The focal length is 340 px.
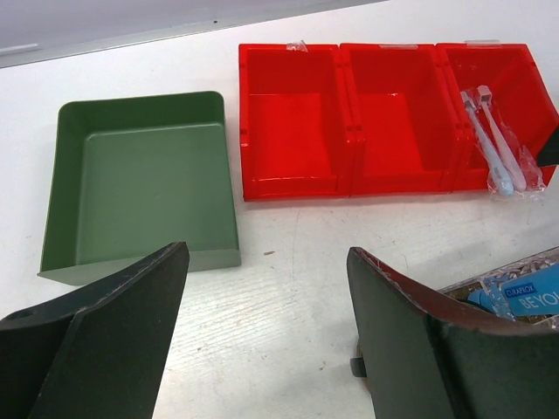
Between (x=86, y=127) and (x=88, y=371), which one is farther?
(x=86, y=127)

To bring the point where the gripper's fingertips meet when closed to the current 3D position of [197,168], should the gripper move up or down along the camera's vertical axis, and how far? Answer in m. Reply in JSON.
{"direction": "up", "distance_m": 0.073}

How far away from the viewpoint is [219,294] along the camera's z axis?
0.370 meters

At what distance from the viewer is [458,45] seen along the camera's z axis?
0.414m

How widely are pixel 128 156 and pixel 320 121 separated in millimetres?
248

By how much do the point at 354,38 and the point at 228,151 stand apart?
0.897 feet

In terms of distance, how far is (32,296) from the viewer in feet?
1.178

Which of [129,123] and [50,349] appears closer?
[50,349]

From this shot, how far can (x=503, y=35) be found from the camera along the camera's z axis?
54.0 centimetres

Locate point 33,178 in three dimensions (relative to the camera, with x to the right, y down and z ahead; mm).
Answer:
(-294, -42, 409)

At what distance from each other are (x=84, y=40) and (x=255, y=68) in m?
0.280

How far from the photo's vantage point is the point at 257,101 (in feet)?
1.505

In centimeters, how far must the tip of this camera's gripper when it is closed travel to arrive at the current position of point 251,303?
23.4

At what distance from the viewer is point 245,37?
510 millimetres

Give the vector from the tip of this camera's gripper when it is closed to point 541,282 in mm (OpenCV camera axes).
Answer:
(204, 35, 107)

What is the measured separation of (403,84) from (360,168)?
173 millimetres

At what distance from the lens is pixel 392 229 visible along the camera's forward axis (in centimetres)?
40.8

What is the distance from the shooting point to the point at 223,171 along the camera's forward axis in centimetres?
42.3

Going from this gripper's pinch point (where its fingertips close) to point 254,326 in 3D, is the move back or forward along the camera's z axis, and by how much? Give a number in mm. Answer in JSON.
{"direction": "forward", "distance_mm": 211}

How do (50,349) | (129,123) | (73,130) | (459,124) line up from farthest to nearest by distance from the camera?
(129,123)
(73,130)
(459,124)
(50,349)

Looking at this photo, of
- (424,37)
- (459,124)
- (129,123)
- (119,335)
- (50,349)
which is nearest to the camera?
(50,349)

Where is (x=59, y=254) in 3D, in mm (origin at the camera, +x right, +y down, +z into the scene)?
(-220, 41, 344)

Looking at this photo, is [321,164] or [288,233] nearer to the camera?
[288,233]

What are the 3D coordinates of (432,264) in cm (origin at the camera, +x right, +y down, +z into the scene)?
(17.9, 5.9, 39.5)

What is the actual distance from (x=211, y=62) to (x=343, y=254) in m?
0.327

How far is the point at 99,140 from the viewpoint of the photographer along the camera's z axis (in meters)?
0.429

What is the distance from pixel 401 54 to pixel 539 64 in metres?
0.275
